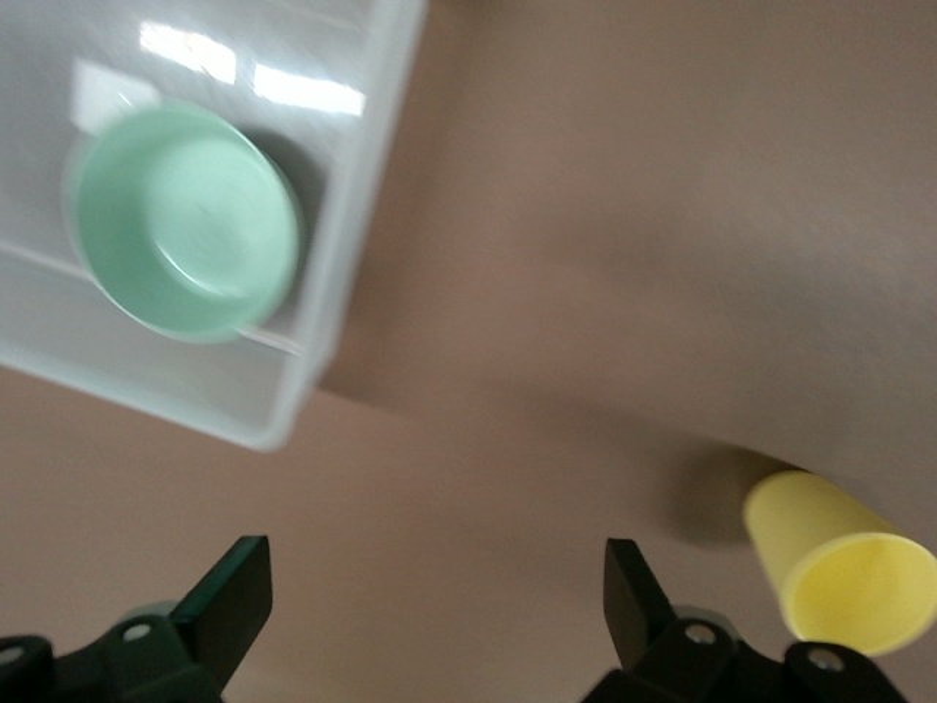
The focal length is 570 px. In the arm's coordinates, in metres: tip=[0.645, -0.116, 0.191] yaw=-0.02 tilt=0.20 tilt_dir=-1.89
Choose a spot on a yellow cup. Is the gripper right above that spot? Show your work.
Yellow cup: pixel (854, 585)
Spot straight below the gripper: (475, 368)
Gap right in the image: about 0.222 m
Gap up in the image: about -0.118 m
Image right, in the arm's axes = (cos(yaw), sin(yaw)) = (cos(-0.02), sin(-0.02)) = (1.000, -0.020)
Image up, in the arm's axes = (-sin(yaw), cos(yaw)) = (0.020, 1.000)
Move = gap right * image right + gap up * image up = 0.222 * (1.000, -0.020) + (-0.118) * (0.020, 1.000) = (0.220, -0.122) m
New position = tip + move = (0.645, -0.116) + (0.220, -0.122) = (0.865, -0.238) m
Length of the move = sqrt(0.220^2 + (-0.122)^2) = 0.252 m
Lined up (within 0.02 m)? 0.252 >= 0.02, so no
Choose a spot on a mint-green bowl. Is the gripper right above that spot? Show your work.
Mint-green bowl: pixel (183, 213)
Spot straight below the gripper: (475, 368)
Gap right in the image: about -0.174 m
Gap up in the image: about 0.097 m
Image right, in the arm's axes = (cos(yaw), sin(yaw)) = (cos(-0.02), sin(-0.02)) = (1.000, -0.020)
Image up, in the arm's axes = (-sin(yaw), cos(yaw)) = (0.020, 1.000)
Move = gap right * image right + gap up * image up = -0.174 * (1.000, -0.020) + 0.097 * (0.020, 1.000) = (-0.172, 0.100) m
New position = tip + move = (0.645, -0.116) + (-0.172, 0.100) = (0.473, -0.016) m
Length of the move = sqrt((-0.172)^2 + 0.100^2) = 0.199 m
Lined up (within 0.02 m)? 0.199 >= 0.02, so no
